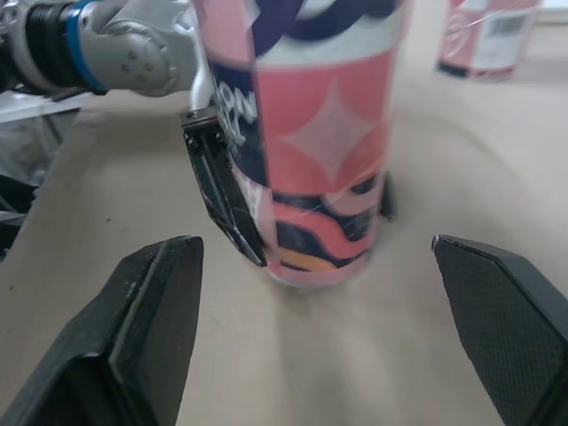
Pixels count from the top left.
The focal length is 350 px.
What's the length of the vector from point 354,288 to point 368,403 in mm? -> Around 46 millimetres, point to point.
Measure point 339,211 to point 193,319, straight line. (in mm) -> My estimate is 60 millimetres.
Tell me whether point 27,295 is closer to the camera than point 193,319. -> No.
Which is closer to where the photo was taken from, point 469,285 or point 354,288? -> That would be point 469,285.
